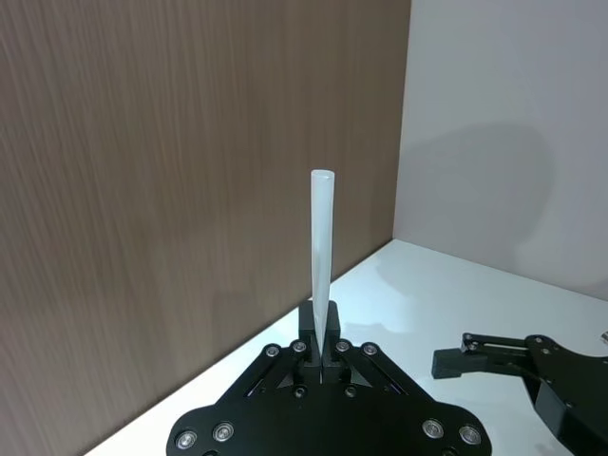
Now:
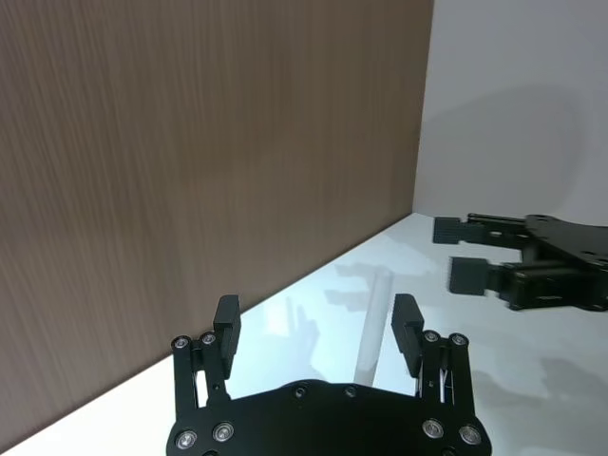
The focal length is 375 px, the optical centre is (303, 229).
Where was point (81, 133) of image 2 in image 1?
[61, 208]
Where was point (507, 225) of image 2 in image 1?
moved
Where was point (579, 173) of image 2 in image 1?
[549, 206]
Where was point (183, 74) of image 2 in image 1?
[163, 139]
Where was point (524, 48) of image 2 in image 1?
[495, 89]
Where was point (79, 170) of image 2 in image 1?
[60, 243]
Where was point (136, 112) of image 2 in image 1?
[116, 181]
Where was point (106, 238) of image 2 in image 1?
[89, 304]
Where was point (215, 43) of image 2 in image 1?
[194, 106]
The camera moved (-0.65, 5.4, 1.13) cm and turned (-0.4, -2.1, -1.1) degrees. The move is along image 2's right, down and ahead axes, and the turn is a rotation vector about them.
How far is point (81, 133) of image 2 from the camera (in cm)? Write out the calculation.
Match in image 1: (61, 208)
Lens distortion: small
With the camera's turn undone = (61, 208) rotated by (0.4, 2.1, 1.1) degrees = (80, 201)
Parallax in y = 201 - 133 = 68 px
Pixels from centre = 201 - 229 = -28 px
Depth = (focal length × move down - pixels from centre × move ahead) / parallax = (375 × 5.4 - (-28) × 1.13) / 68 = (2025 - (-31.64)) / 68 = 2056.64 / 68 = 30.2 cm
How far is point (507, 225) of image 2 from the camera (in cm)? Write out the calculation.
Match in image 1: it moved, so can't triangulate
Depth by eye ≈ 24.6 cm
